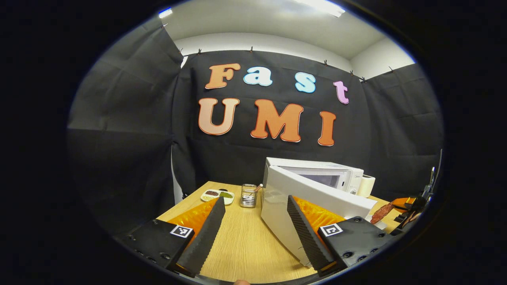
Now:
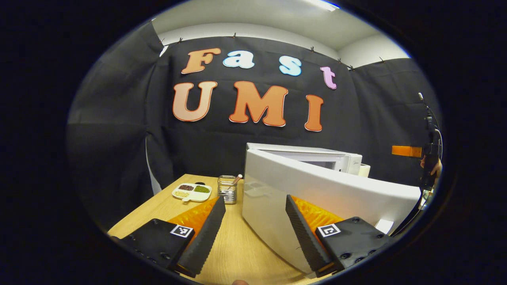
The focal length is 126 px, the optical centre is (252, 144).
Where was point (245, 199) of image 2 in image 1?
[265, 204]
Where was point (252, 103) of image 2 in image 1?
[271, 120]
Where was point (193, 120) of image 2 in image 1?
[218, 134]
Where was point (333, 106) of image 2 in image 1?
[345, 121]
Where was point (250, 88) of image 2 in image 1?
[269, 106]
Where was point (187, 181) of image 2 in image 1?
[211, 187]
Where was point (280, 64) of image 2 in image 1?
[296, 81]
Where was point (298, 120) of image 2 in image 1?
[312, 136]
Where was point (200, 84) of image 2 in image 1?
[224, 101]
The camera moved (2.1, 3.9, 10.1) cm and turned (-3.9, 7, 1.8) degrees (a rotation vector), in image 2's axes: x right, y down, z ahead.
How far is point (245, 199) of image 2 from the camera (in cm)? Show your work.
In image 1: (265, 204)
Lens distortion: too large to triangulate
Depth by eye ≈ 30.4 cm
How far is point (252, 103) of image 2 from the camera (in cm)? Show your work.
In image 1: (271, 120)
Lens distortion: too large to triangulate
Depth by eye ≈ 76.1 cm
